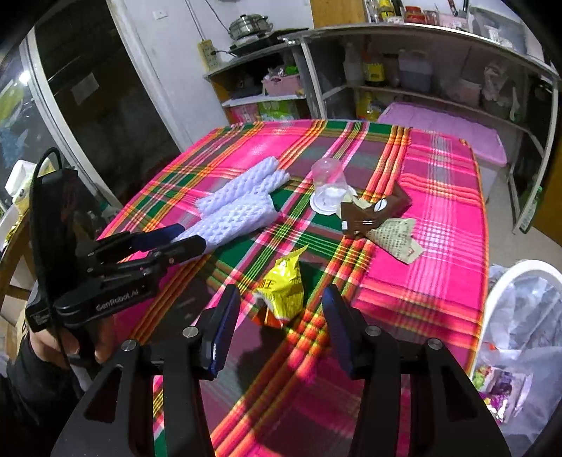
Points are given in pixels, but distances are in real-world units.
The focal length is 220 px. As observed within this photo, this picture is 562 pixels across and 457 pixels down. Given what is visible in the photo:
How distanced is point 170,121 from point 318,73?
92.6cm

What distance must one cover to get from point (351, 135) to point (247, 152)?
0.569 feet

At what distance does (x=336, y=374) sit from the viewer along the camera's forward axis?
0.112 meters

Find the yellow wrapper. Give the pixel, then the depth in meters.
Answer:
(282, 288), 0.131 meters

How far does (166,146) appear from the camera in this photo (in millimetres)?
2260

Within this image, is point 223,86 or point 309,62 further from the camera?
point 223,86

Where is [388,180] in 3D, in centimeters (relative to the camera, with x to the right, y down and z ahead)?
(11.7, -6.0, 20.7)

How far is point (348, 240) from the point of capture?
176 mm

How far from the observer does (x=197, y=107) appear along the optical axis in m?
1.124

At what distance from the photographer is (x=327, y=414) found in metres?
0.096

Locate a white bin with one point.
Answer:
(505, 281)

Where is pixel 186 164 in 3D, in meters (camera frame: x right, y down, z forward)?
(-0.197, -0.152, 0.411)

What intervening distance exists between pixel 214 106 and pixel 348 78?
0.855 meters

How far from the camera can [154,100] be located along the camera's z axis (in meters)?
0.983

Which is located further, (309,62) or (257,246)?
(309,62)

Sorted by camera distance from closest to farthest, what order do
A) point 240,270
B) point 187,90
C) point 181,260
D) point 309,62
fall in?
point 181,260 → point 240,270 → point 309,62 → point 187,90

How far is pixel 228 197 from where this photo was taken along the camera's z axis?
0.735ft

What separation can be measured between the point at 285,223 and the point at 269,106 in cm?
112.6

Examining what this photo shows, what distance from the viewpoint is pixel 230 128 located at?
477 millimetres
